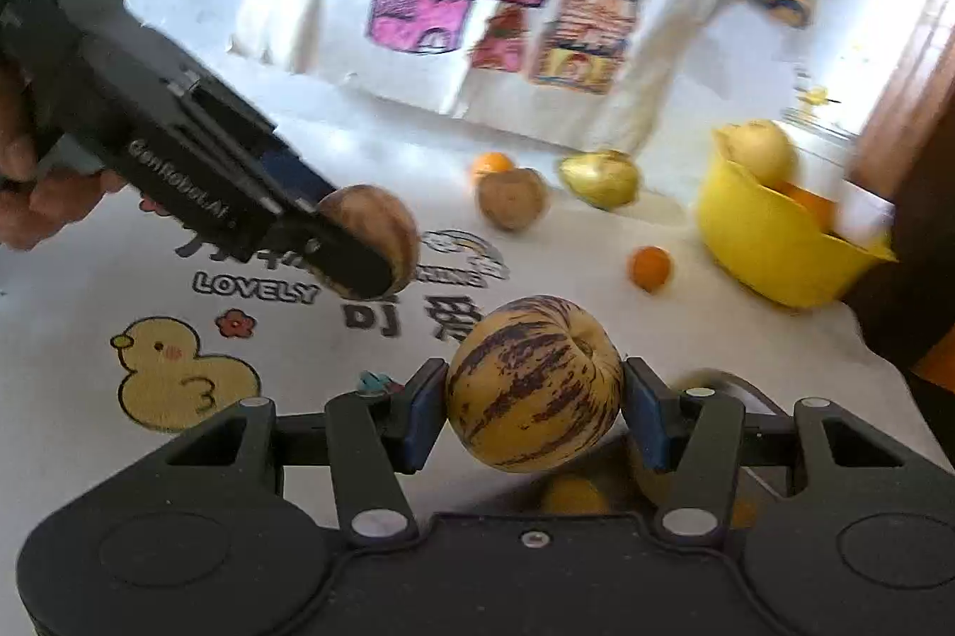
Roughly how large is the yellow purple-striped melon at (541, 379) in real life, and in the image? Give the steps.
Physical size ≈ 4.6 cm
Edge pixels: (457, 435), (608, 336)
Size in pixels = √((608 - 457)² + (435 - 336)²) = 181 px
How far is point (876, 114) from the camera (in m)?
0.477
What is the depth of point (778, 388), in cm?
34.4
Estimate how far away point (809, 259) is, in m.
0.395
